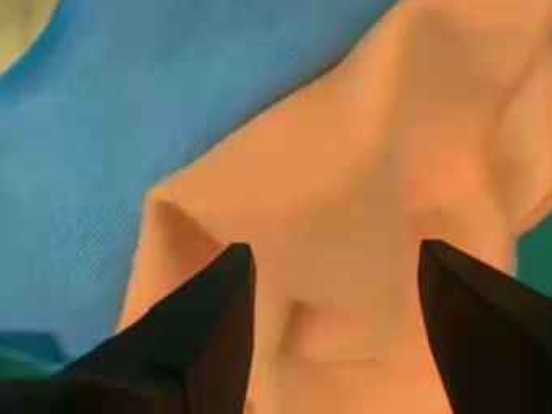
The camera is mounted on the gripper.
Estimate how far from the lens the blue towel located at <59, 137> is. Reply in plain English.
Maybe 143 millimeters.

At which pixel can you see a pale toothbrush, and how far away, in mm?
This image doesn't seem to have a pale toothbrush in it.

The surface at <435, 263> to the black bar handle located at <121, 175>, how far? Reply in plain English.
I can't spot any black bar handle.

